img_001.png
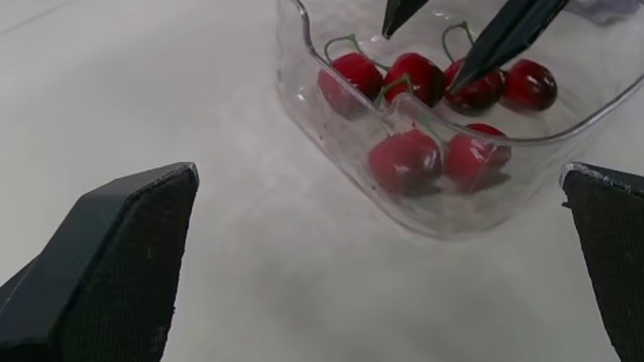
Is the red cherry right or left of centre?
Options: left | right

right

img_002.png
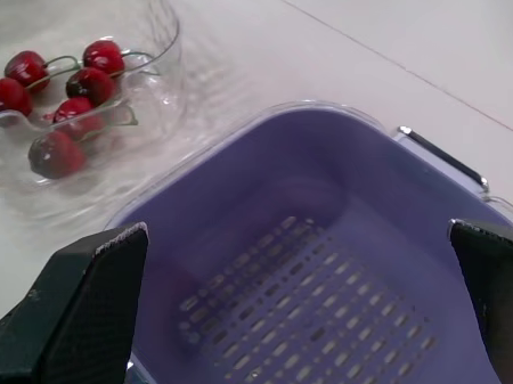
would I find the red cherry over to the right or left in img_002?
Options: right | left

left

